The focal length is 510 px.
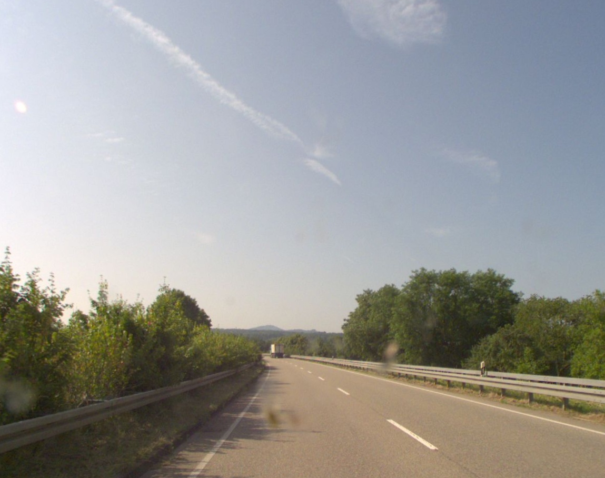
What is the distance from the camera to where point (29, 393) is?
5482 mm

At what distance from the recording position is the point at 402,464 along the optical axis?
266 inches

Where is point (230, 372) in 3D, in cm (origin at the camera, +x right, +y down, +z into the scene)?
(-370, 672, 2531)

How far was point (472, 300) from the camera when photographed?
72964mm

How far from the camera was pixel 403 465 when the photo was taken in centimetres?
669

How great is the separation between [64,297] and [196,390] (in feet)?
29.4

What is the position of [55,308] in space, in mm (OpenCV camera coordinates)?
(-3388, 935, 6825)

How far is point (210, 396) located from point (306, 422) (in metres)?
5.68

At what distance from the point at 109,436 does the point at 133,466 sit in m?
2.04

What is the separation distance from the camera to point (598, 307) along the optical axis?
5400 cm

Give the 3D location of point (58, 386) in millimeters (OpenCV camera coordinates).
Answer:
(-2796, 1639, 5521)

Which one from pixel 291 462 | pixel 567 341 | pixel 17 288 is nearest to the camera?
pixel 17 288

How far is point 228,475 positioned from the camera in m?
6.12

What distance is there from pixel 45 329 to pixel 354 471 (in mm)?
4430

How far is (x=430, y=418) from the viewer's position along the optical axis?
39.2 ft

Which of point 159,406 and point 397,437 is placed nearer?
point 397,437

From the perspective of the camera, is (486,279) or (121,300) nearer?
(121,300)

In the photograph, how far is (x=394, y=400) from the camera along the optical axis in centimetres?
1666

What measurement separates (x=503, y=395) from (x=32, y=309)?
15939 millimetres

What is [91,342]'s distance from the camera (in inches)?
344

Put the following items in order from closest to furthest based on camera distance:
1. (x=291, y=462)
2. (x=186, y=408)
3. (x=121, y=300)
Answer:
(x=291, y=462) < (x=121, y=300) < (x=186, y=408)

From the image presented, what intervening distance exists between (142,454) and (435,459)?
4.21 meters

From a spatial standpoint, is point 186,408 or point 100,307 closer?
point 100,307
